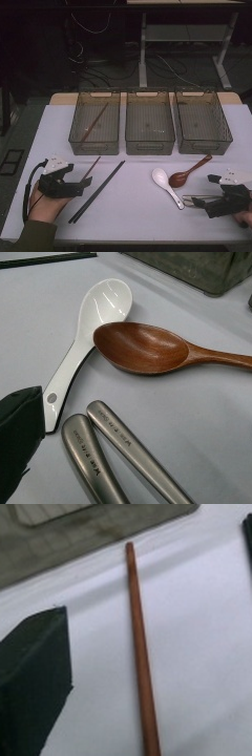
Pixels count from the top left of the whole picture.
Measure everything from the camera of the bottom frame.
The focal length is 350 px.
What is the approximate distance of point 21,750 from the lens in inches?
2.96

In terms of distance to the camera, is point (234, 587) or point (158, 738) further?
point (234, 587)

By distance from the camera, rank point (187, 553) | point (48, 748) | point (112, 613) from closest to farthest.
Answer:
1. point (48, 748)
2. point (112, 613)
3. point (187, 553)

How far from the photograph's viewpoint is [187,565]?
197 millimetres

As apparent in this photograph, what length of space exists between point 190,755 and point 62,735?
2.05 inches

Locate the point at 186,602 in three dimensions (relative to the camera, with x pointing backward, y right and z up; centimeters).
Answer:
(-18.3, 3.2, 1.5)

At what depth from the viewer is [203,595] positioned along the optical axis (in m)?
0.185

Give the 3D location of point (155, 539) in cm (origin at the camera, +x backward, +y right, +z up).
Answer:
(-20.8, 1.8, 5.5)

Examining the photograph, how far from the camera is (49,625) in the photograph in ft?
0.291

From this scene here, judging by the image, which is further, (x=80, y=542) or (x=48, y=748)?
(x=80, y=542)

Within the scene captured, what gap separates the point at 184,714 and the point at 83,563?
99mm

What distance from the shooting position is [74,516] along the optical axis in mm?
170

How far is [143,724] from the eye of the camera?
0.489 feet

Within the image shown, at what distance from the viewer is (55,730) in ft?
0.490

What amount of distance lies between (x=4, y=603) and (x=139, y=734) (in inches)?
3.67

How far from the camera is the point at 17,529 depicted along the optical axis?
0.160m

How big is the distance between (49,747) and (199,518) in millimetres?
158
